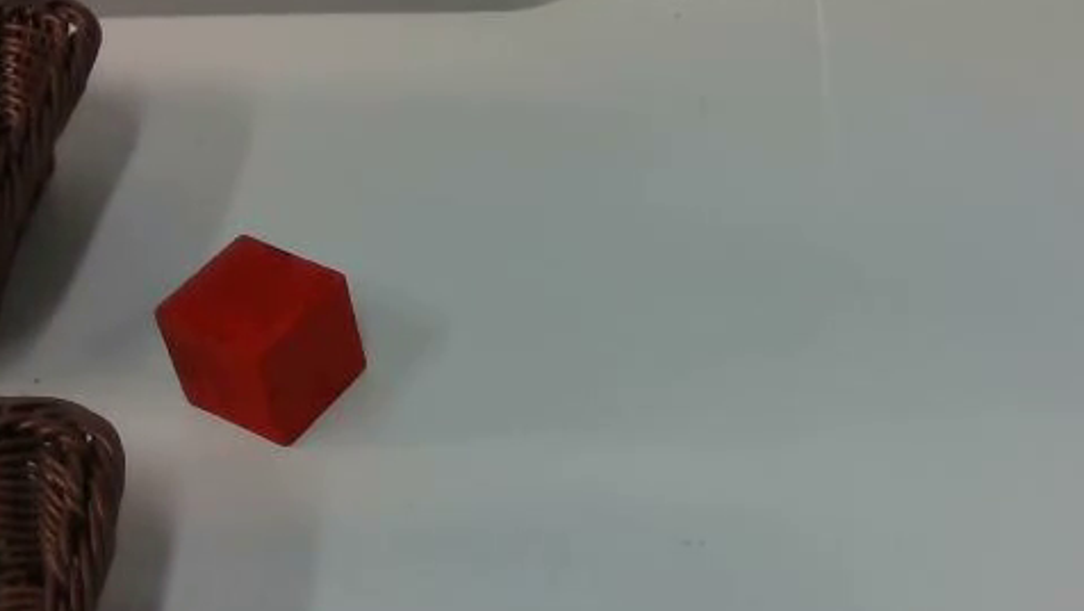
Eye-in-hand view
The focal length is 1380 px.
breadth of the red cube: 0.08 meters.
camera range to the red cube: 0.49 meters.
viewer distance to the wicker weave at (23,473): 0.45 meters.
